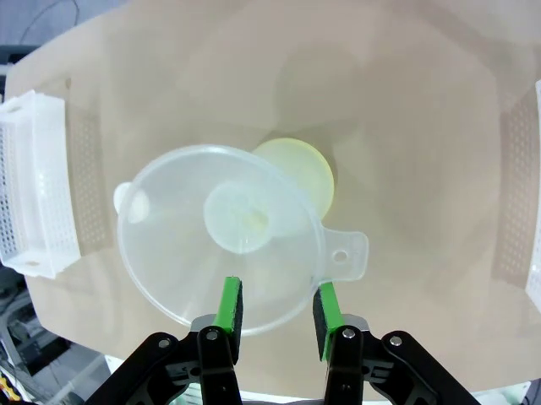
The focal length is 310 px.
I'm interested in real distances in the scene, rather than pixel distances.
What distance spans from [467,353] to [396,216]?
22.5 cm

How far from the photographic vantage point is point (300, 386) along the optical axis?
392 mm

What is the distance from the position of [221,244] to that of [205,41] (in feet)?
0.888

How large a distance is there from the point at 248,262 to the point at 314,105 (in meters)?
0.204

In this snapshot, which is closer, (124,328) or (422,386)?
(422,386)

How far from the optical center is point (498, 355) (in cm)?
31.0

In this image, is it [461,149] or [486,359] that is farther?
[486,359]

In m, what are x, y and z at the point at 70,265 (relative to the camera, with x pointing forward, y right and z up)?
(0.465, -0.360, -0.101)

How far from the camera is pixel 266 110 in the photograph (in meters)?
0.331

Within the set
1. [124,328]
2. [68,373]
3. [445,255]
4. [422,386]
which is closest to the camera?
[422,386]

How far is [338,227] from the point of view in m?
0.337

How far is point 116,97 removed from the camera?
1.237ft

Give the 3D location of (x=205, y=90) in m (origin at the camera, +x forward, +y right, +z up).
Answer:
(0.344, -0.078, 0.141)

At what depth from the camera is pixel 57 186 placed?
0.401 meters

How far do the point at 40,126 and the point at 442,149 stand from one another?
1.760 feet

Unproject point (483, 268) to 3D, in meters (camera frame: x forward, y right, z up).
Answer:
(0.301, 0.251, -0.071)

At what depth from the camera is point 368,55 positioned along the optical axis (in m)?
0.292

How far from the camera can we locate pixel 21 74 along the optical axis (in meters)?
0.428

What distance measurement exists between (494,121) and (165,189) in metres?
0.335

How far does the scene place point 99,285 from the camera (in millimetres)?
452

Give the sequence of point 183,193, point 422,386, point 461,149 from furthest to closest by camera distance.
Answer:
point 461,149 → point 183,193 → point 422,386

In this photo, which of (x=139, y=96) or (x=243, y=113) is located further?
(x=139, y=96)

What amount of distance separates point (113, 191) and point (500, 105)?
1.683 feet
